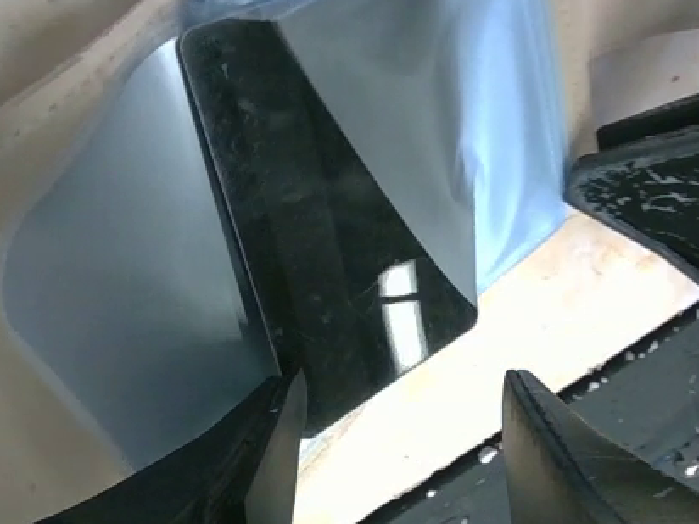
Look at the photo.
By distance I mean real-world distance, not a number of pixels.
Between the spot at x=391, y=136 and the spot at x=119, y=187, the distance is 52 mm.
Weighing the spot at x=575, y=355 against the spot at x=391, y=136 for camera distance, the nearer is the spot at x=391, y=136.
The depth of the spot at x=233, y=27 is 123 mm.
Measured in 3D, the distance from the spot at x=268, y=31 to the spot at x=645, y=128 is 100 mm.
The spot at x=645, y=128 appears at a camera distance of 176 mm.
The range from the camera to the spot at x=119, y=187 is 129 mm.
